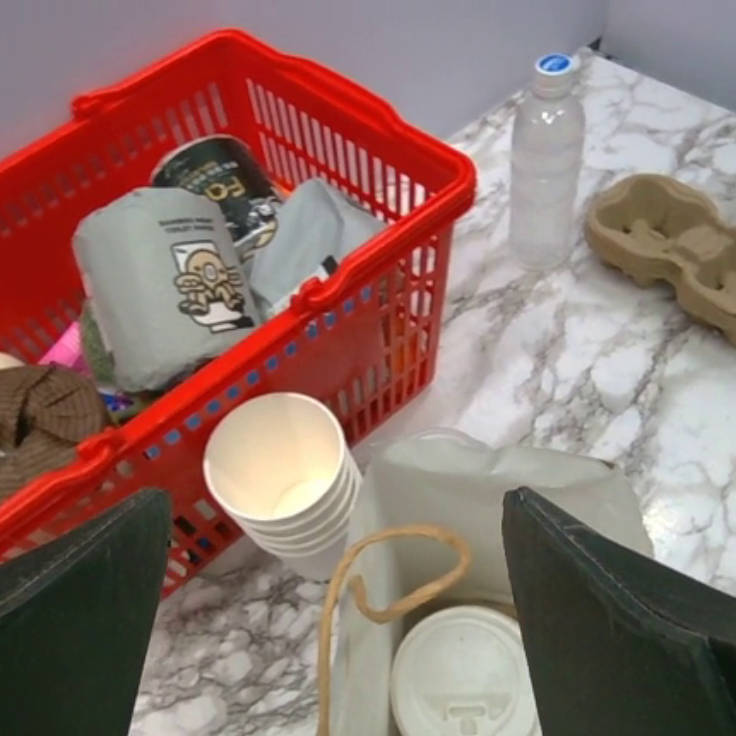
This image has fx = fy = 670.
The approach depth from the fingertips to the lid at 462,688 is about 40mm.
Lining my fingers up with the lid at 462,688 takes a sideways move of 61mm right.
